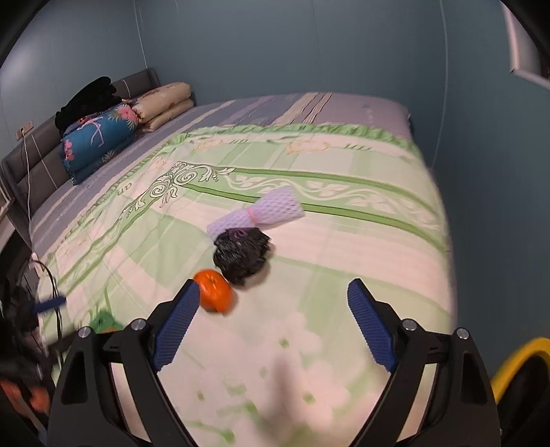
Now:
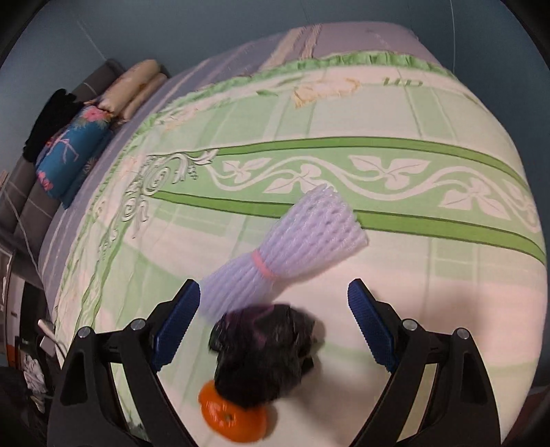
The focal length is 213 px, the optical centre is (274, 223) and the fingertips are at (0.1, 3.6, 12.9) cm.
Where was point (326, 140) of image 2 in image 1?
[297, 173]
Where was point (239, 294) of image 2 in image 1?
[236, 224]
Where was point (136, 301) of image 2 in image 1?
[154, 242]
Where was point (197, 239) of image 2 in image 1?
[211, 210]
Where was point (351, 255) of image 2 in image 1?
[295, 219]
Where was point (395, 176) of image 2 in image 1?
[326, 191]
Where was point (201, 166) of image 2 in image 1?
[221, 175]
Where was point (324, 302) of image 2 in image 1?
[277, 237]
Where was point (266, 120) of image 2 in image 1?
[268, 158]
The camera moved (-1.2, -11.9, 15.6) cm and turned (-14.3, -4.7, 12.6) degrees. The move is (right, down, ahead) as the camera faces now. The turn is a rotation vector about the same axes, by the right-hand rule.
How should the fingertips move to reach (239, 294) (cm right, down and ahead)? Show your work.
Same point in image 1: (236, 224)
Lens distortion: small
Corrected for the turn = (236, 224) rotated by (14.3, 4.7, -12.6) degrees = (248, 177)
Parallax in y = 177 - 294 = -117 px
Pixels from centre = 177 - 223 = -46 px
Depth = (focal length * move down - pixels from centre * move ahead) / parallax = (213 * (-11.9) - (-46) * 15.6) / (-117) = (-2534.7 - (-717.6)) / (-117) = -1817.1 / (-117) = 15.5 cm
Right of the camera ≈ -2.7 cm
Down from the camera ≈ 5.4 cm
From the fingertips = (right, down, depth) - fingertips = (-2.7, 5.4, 15.5) - (0.1, 3.6, 12.9) = (-2.8, 1.8, 2.6) cm
If I closed now, would that point be between the fingertips? no
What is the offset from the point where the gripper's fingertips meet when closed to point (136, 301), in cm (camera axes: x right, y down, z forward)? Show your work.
Same point in image 1: (154, 242)
Lens distortion: too large to triangulate
Depth by eye ≈ 23.0 cm
Right of the camera ≈ -18.7 cm
Down from the camera ≈ 10.6 cm
From the fingertips = (right, down, depth) - fingertips = (-18.7, 10.6, 23.0) - (0.1, 3.6, 12.9) = (-18.8, 7.0, 10.1) cm
If I closed now, would that point be between the fingertips? no
